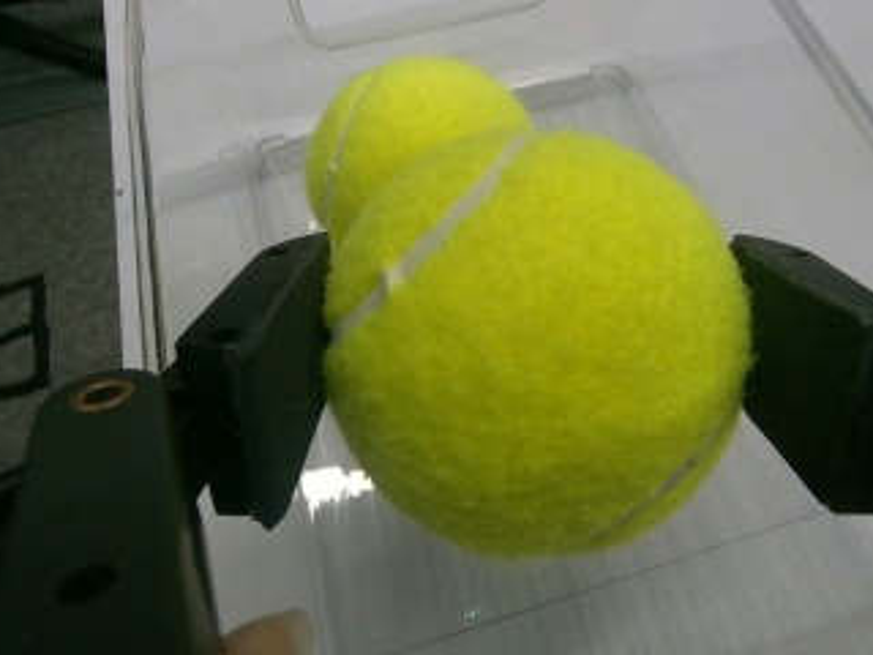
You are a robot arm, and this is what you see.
Is the yellow-green tennis ball at pixel (536,307)'s width under 1 inch? Return a boolean.
False
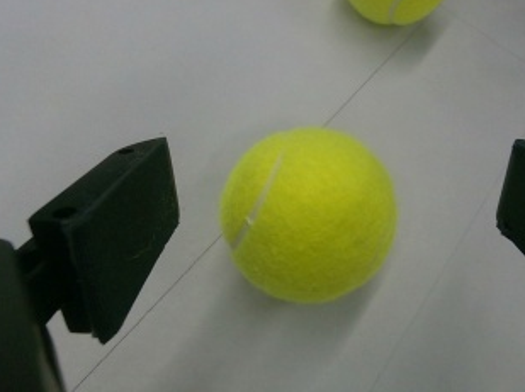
Is the tennis ball at pixel (308,211)'s width under 3 inches? Return a boolean.
True
